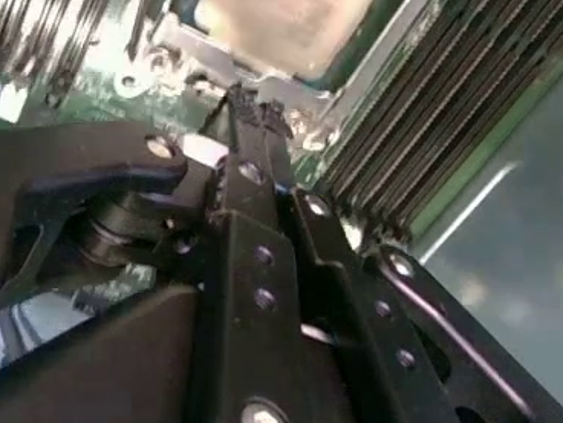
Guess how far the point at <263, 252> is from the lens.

Approximately 3.8 inches.

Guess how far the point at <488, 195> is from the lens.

Approximately 8.3 inches.

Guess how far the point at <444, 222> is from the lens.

Approximately 8.8 inches.

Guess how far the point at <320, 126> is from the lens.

Approximately 7.7 inches.

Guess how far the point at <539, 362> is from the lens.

Approximately 6.8 inches.

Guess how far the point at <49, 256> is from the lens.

Approximately 3.9 inches.

